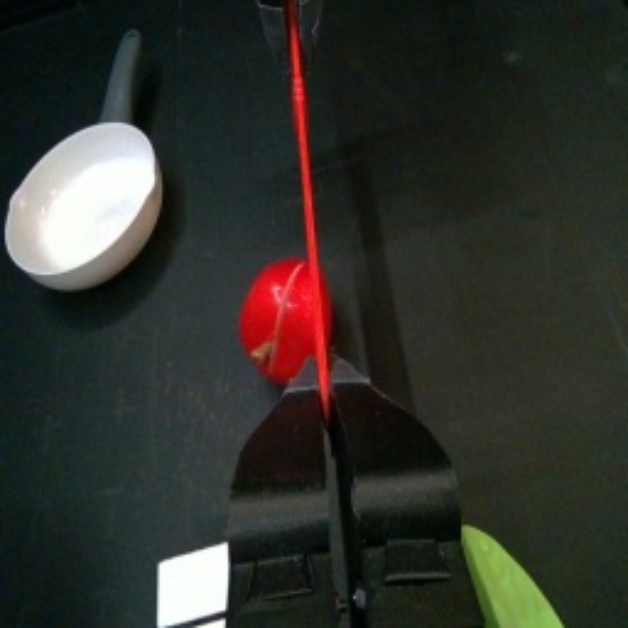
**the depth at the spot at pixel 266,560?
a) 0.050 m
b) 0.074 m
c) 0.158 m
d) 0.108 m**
b

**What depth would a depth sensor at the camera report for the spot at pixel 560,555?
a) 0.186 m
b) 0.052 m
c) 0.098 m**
a

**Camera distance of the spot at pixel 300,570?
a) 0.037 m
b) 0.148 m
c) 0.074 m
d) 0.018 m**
c

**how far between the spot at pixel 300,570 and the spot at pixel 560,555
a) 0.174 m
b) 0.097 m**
a

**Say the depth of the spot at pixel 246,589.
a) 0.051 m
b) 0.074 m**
b

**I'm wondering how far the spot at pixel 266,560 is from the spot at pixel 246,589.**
0.006 m

